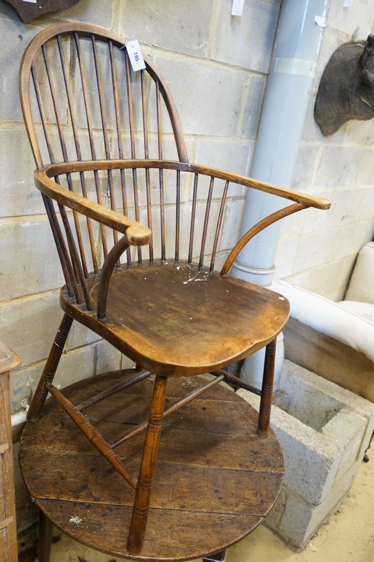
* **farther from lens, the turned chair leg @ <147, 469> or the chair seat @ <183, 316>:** the chair seat
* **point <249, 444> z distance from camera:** 144.7 cm
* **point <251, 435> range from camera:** 147.4 cm
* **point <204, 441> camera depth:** 143.2 cm
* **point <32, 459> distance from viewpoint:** 132.0 cm
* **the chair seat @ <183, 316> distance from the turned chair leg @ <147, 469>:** 34.1 cm
